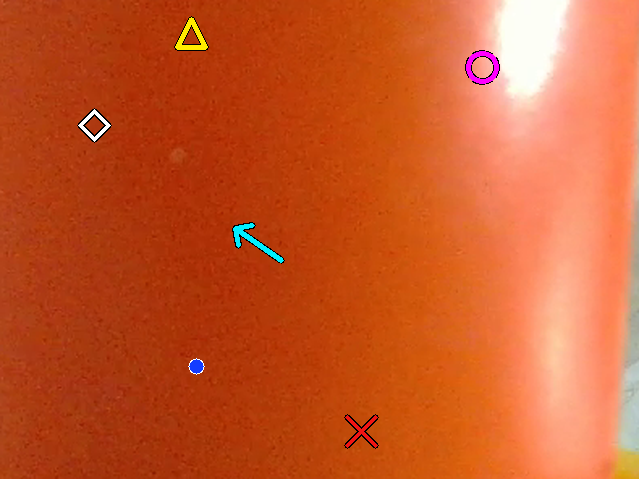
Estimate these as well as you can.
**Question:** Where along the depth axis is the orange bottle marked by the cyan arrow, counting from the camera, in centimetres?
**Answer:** 4.2

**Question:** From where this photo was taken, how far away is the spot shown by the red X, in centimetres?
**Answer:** 4.5

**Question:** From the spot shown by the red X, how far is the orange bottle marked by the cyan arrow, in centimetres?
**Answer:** 1.7

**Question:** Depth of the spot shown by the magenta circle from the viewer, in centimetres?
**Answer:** 4.3

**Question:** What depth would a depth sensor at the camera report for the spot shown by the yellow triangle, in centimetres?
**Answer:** 4.0

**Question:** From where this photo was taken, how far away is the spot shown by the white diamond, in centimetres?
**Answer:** 4.1

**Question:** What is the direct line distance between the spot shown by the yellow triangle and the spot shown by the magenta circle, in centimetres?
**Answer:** 2.0

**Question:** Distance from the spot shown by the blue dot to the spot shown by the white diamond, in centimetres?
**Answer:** 1.8

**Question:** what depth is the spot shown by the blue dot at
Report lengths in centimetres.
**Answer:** 4.3

